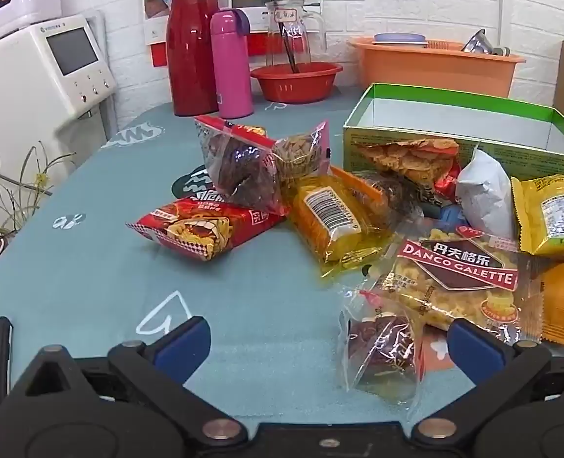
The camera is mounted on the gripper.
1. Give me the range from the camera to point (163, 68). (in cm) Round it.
77
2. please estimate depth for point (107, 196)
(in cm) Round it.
42
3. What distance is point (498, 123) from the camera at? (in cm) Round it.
44
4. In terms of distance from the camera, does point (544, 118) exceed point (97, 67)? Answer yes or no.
no
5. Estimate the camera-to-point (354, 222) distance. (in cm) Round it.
26
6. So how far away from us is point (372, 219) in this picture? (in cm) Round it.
27
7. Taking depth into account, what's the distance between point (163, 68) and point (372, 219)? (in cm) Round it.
72
